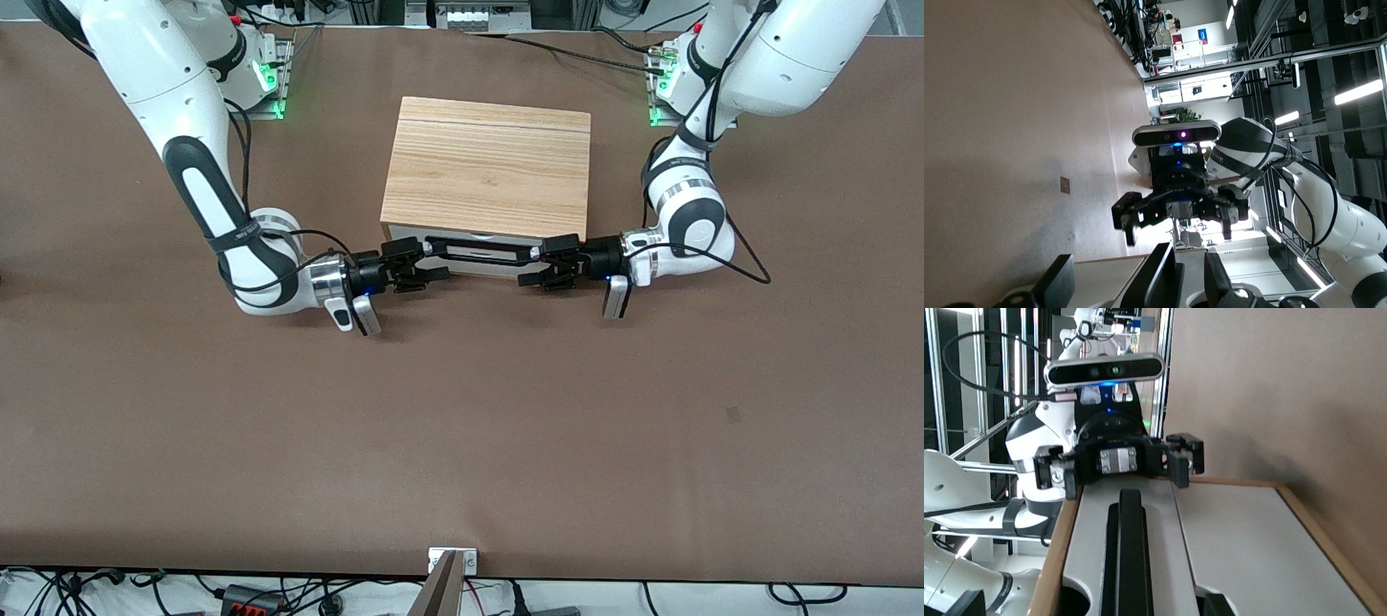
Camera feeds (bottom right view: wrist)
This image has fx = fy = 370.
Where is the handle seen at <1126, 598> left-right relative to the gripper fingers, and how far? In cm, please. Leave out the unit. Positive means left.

-1.3

